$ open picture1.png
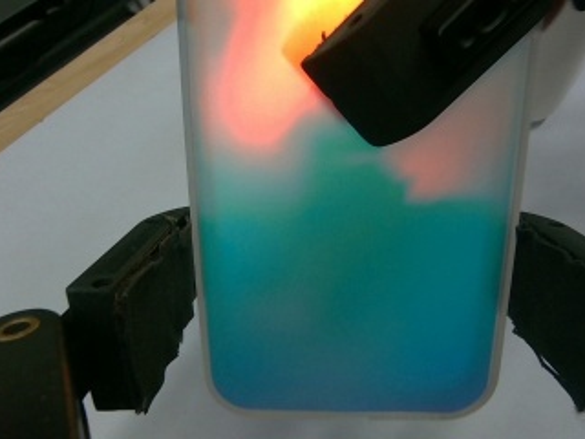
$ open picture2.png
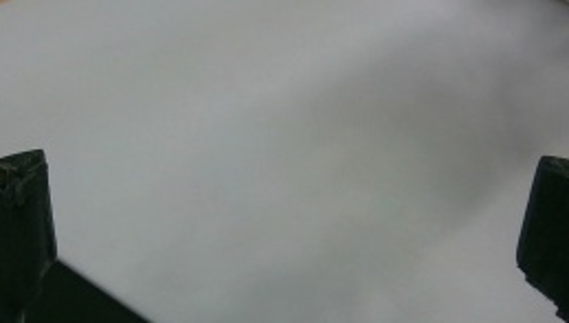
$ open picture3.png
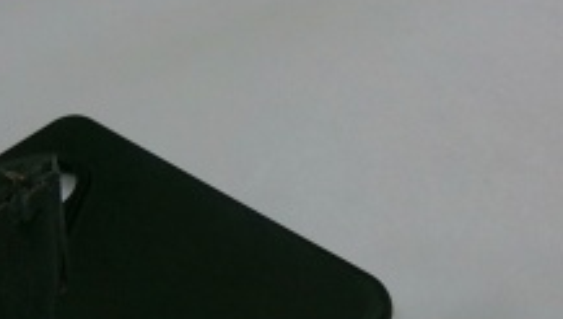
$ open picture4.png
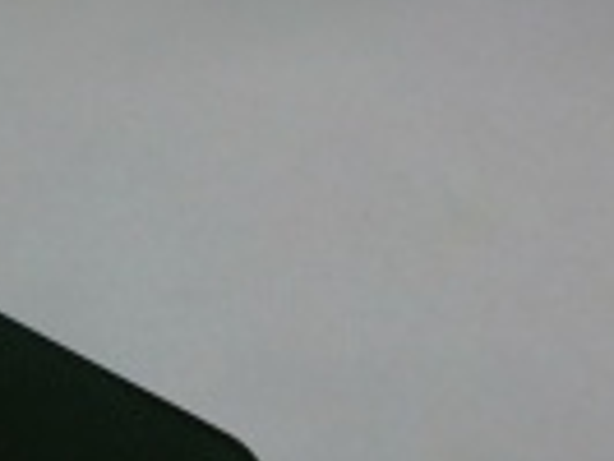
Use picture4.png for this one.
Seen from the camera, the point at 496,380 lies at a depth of 20.6 centimetres.
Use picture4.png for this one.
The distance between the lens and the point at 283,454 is 18.5 centimetres.
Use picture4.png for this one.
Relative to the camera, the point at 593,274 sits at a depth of 23.2 centimetres.
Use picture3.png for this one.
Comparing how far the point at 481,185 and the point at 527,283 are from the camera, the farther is the point at 481,185.
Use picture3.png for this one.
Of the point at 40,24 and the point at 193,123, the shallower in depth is the point at 193,123.
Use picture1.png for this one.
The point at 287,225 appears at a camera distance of 8.2 centimetres.
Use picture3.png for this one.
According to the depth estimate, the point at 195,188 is 21.2 centimetres from the camera.
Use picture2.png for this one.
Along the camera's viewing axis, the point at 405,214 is 22.4 centimetres out.
